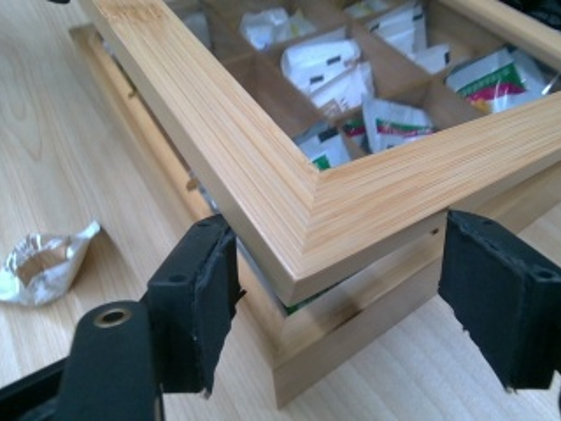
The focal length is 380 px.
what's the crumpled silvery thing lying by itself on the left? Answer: it looks like a crumpled wrapper or small packet.
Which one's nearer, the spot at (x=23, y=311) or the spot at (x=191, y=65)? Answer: spot at (x=191, y=65)
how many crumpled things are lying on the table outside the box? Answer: just one
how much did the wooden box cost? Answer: i can't tell the price of the box from a photo.
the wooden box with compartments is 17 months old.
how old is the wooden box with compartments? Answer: 17 months
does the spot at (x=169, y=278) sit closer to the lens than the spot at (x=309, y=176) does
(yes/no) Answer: Yes
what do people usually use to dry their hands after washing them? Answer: a towel
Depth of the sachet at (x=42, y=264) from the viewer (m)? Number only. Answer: 0.201
